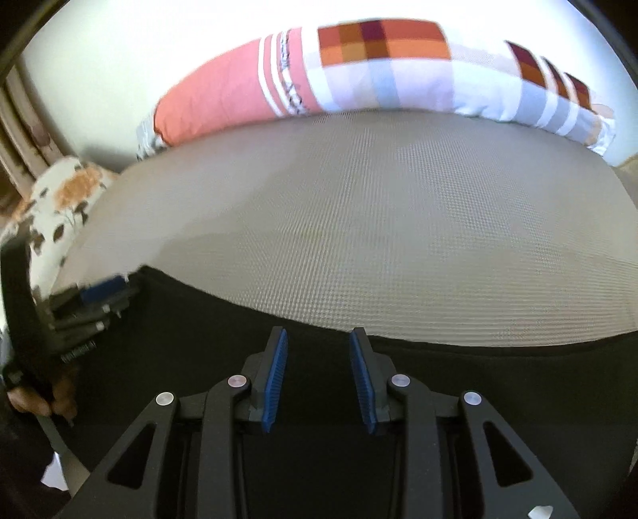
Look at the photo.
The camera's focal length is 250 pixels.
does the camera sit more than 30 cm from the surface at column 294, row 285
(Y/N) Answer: N
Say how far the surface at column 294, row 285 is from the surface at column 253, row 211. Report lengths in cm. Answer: 10.1 cm
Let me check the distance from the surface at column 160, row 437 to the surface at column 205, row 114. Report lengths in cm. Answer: 47.7 cm
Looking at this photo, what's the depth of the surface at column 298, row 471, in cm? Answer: 10.9 cm
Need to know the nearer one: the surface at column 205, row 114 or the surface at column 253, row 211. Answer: The surface at column 253, row 211
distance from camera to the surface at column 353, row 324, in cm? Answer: 15.7 cm
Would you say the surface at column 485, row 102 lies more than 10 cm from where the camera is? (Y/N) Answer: Y
